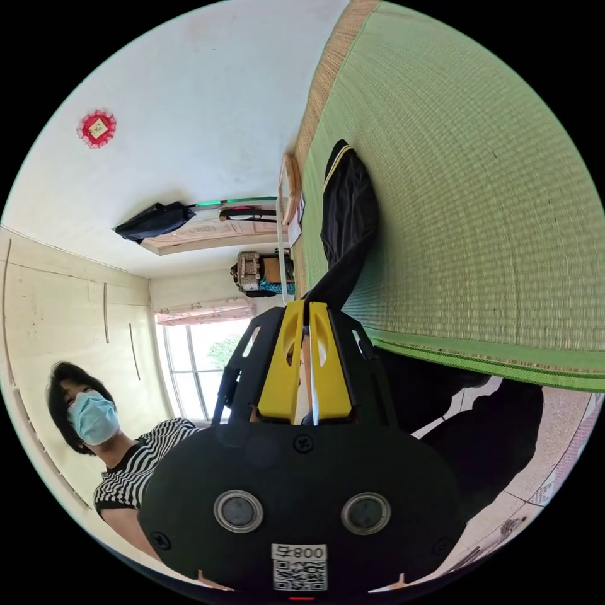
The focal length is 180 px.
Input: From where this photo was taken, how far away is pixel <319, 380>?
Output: 7.2 cm
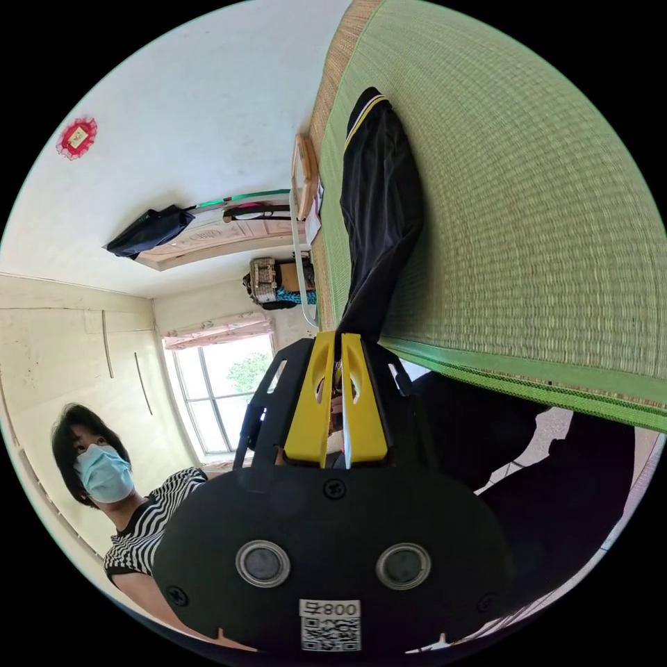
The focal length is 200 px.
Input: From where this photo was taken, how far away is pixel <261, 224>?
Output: 146.1 cm
